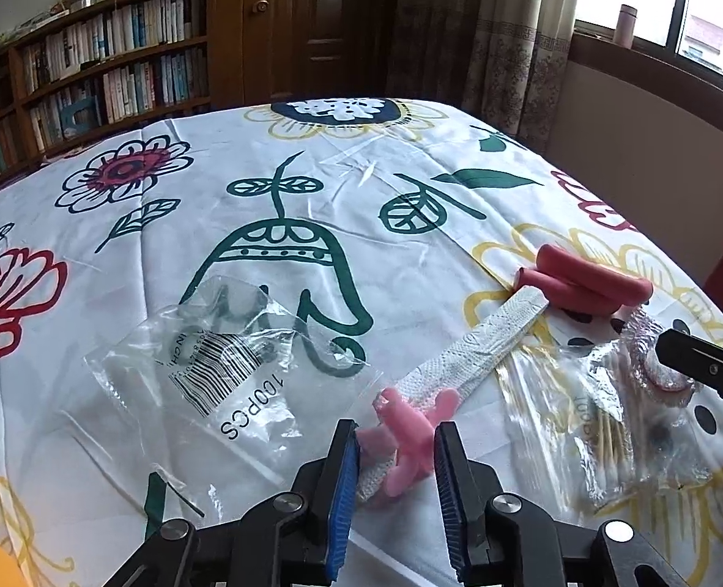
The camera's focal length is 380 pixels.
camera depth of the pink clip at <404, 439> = 11.2 cm
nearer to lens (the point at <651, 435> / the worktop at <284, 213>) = the point at <651, 435>
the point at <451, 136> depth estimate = 37.9 cm
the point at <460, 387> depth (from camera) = 14.5 cm
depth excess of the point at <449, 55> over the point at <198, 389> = 112.2 cm
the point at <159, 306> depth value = 17.4 cm
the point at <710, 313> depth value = 20.2 cm
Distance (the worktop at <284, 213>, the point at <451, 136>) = 23.6 cm
